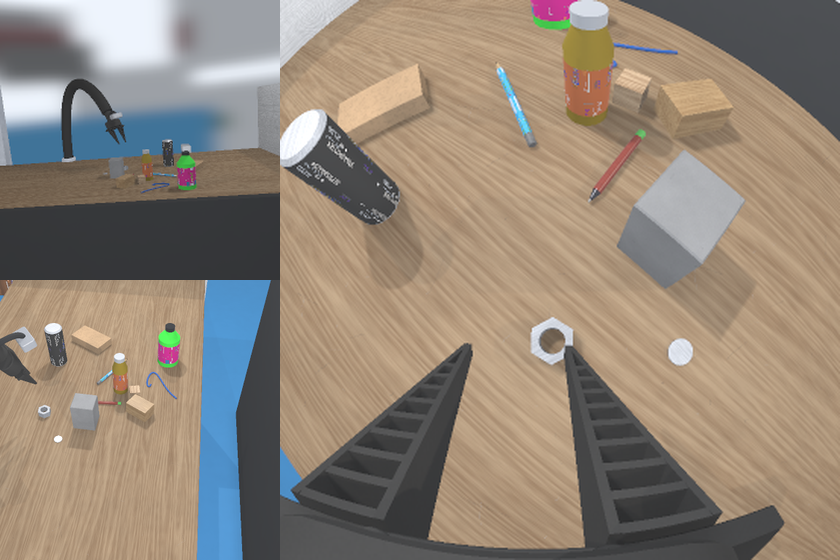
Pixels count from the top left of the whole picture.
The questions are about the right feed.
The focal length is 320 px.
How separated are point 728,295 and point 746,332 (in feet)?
0.127

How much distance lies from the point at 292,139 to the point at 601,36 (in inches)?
9.81

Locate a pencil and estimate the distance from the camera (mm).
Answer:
(516, 108), 300 mm

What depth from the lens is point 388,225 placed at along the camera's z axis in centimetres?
28.7

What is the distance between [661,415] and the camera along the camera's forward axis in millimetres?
241

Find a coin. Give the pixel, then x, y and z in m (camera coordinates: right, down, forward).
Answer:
(680, 351), at (0.101, 0.059, 0.250)

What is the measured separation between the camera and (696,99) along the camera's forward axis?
263 millimetres

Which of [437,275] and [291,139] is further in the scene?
[437,275]

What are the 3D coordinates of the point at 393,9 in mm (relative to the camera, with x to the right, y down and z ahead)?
(-306, -517, 391)

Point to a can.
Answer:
(336, 167)

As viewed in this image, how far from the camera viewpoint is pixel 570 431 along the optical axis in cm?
24.1

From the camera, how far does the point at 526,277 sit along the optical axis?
0.886ft

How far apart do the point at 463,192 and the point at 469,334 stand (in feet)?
0.446

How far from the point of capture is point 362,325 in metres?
0.266

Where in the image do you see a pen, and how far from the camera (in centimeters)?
(617, 164), 28.0 centimeters

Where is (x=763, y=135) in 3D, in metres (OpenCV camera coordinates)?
(0.241, -0.167, 0.296)

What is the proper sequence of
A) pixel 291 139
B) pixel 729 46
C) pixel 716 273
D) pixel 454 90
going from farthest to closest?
pixel 729 46
pixel 454 90
pixel 716 273
pixel 291 139

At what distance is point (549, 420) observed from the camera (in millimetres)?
244

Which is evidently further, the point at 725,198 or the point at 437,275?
the point at 437,275

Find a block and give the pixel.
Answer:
(680, 220)

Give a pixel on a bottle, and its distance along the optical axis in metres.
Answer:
[587, 62], 0.218 metres

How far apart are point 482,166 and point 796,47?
0.659m

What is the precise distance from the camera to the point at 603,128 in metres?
0.300
